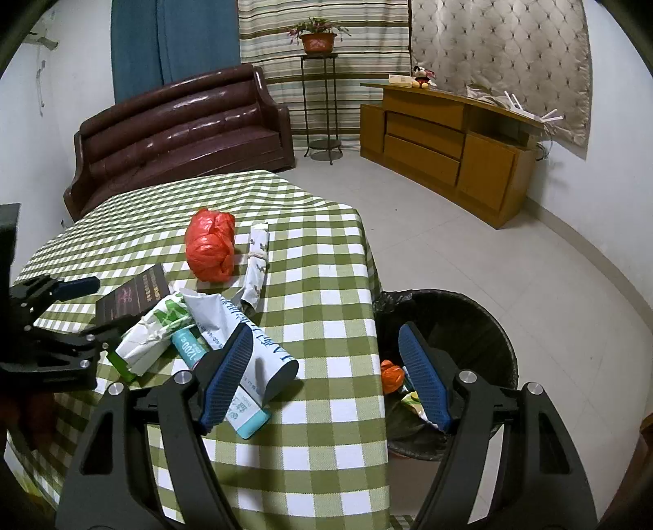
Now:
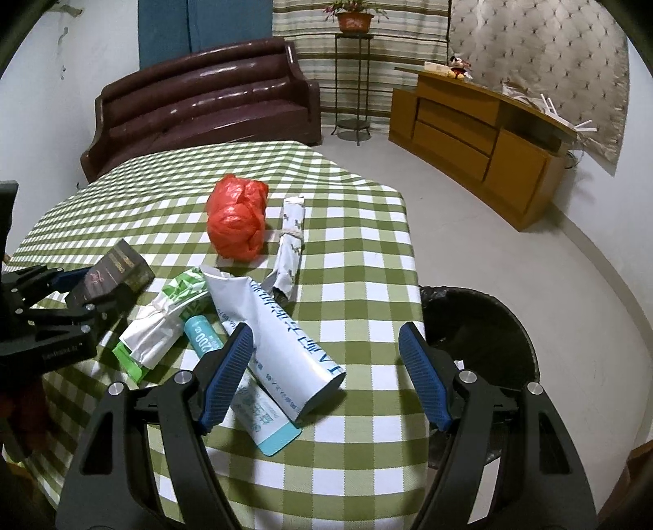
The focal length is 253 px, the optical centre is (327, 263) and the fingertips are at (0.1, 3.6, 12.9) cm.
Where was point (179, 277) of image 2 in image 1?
[164, 299]
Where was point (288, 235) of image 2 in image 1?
[254, 257]
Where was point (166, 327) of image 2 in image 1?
[154, 340]
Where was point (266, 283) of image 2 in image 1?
[236, 298]
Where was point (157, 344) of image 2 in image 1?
[146, 354]
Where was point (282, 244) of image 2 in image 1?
[249, 265]
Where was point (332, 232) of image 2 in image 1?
[292, 251]
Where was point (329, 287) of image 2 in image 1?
[290, 297]
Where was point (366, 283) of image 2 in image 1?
[321, 291]
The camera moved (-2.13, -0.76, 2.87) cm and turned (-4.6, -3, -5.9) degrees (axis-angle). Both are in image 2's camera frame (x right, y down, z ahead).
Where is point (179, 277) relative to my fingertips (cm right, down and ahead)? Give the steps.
In image 1: (164, 299)
Lens distortion: too large to triangulate
Estimated depth ≈ 14.1 cm
Right of the camera ≈ -9.4 cm
Down from the camera ≈ 0.9 cm
Offset = (right, down, depth) − fingertips = (-9.4, 0.9, 14.1) − (0.1, 3.6, 12.9) = (-9.5, -2.7, 1.2) cm
Between the fingers? no
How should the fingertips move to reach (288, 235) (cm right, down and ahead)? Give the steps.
In image 1: (254, 257)
Lens distortion: too large to triangulate
Estimated depth ≈ 18.4 cm
Right of the camera = (x − centre x) × depth ÷ focal length = (288 − 327) × 18.4 ÷ 253 = -2.8 cm
Down from the camera = (y − centre y) × depth ÷ focal length = (235 − 263) × 18.4 ÷ 253 = -2.0 cm
Offset = (right, down, depth) − fingertips = (-2.8, -2.0, 18.4) − (0.1, 3.6, 12.9) = (-2.9, -5.6, 5.5) cm
Between the fingers? no
